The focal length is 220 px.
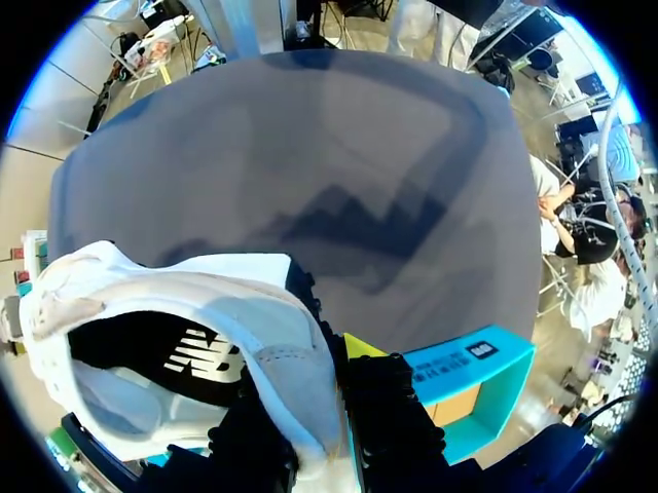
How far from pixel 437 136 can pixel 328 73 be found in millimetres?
247

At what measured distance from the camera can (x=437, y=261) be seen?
35.5 cm

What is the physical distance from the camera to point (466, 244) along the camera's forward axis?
14.12 inches

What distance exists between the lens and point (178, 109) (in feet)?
0.978

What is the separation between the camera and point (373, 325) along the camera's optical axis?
1.155 ft

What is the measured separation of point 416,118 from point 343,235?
10.83 inches

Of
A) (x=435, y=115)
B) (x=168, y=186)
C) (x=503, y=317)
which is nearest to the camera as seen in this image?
(x=168, y=186)

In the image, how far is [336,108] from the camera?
1.068 ft

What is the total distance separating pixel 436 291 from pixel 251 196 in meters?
0.360

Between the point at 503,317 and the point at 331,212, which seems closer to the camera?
the point at 331,212

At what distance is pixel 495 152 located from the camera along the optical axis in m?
0.355

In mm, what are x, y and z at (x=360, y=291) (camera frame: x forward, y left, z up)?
(347, -54, -64)

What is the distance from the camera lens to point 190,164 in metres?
0.311

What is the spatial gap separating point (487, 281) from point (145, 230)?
2.309 ft

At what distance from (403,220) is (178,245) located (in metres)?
0.393

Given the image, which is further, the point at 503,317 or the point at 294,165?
the point at 503,317

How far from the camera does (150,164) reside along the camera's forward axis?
302 mm

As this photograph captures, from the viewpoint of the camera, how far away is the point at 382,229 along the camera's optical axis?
0.344 m

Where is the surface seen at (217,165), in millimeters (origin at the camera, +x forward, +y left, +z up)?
(316, 187, 146)

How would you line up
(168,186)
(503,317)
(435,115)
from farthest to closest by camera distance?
(503,317)
(435,115)
(168,186)

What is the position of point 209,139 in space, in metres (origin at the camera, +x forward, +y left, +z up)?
(0.311, 0.213, 0.203)

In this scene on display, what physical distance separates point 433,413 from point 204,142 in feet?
2.504
